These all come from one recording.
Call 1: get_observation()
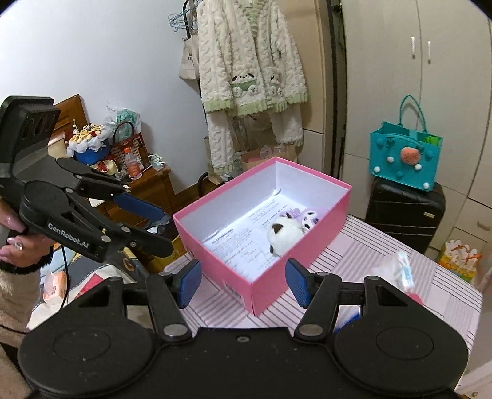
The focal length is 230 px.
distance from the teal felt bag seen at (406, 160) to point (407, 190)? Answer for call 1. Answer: about 14.1 cm
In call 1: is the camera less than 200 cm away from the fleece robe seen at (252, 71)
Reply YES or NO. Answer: YES
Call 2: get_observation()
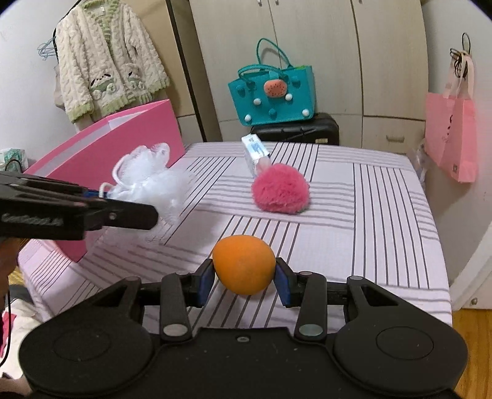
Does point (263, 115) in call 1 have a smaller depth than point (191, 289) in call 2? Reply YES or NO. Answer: NO
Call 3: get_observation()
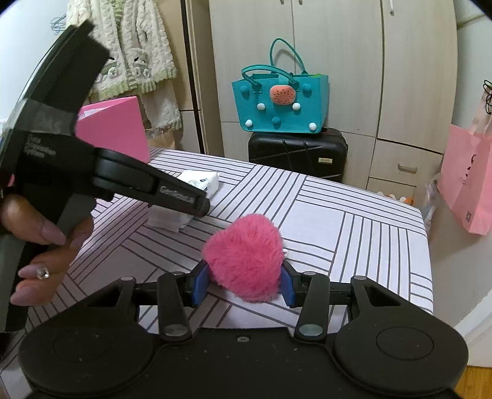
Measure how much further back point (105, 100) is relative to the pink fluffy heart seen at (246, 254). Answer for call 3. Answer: about 64.8 cm
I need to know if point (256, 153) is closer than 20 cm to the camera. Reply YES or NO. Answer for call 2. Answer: NO
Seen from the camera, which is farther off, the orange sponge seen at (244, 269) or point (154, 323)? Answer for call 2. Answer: point (154, 323)
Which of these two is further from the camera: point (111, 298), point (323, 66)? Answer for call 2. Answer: point (323, 66)
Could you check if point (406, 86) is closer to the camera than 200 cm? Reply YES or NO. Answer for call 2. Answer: YES
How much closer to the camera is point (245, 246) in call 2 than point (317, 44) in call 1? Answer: 76.7 cm
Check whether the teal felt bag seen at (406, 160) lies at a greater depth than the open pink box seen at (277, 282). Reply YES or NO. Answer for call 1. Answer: YES
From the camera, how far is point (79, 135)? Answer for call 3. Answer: about 21.9 cm
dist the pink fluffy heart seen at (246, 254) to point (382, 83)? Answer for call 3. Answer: about 91.8 cm
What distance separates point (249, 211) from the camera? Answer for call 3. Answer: about 22.8 cm
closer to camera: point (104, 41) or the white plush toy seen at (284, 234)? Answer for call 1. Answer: the white plush toy seen at (284, 234)
